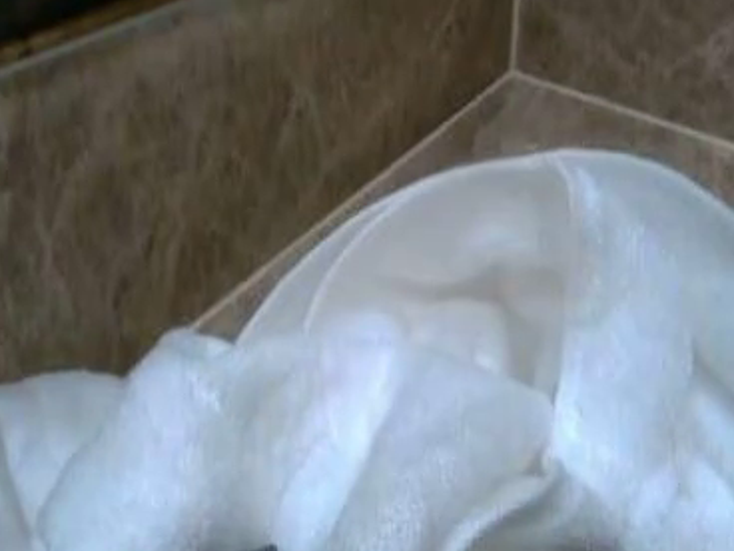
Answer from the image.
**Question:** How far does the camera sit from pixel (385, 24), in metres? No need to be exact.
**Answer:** 0.42 metres

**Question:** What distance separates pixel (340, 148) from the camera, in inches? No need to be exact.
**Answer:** 16 inches

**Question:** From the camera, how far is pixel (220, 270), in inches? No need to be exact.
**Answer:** 14 inches

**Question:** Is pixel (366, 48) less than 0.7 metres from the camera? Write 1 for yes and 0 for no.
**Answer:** 1

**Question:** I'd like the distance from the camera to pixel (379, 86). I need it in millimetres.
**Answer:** 423 millimetres

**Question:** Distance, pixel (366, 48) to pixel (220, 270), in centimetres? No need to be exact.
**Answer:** 14 centimetres

